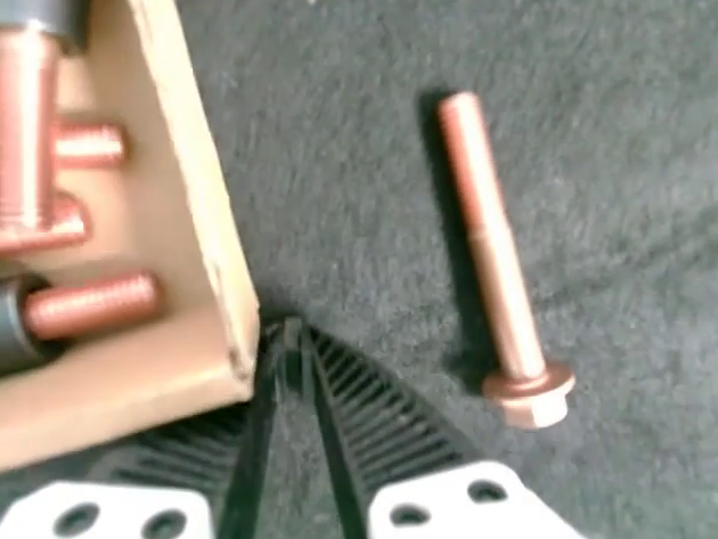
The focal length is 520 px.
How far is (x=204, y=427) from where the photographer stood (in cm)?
9.4

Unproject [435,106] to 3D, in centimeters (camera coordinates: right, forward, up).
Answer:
(1.9, 13.1, 4.1)

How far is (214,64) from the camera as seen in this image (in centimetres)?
12.4

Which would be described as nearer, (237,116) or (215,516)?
(215,516)

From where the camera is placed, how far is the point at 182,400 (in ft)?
0.314

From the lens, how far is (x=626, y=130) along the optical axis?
13.7 centimetres

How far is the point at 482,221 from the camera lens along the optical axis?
0.132m

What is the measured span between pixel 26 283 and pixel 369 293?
8.3 centimetres

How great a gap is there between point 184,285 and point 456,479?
85 millimetres

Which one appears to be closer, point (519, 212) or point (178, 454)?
point (178, 454)

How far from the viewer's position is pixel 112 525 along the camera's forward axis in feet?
0.226

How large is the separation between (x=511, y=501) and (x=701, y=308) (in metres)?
0.107

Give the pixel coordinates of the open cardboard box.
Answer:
(203,235)

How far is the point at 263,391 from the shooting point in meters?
0.104

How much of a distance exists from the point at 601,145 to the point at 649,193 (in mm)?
19

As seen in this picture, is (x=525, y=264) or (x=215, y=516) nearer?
(x=215, y=516)

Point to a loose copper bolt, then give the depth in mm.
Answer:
(492, 252), 134 mm

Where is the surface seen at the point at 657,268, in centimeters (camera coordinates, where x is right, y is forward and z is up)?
(8.2, 14.6, 0.0)

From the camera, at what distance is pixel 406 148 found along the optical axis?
0.435 ft
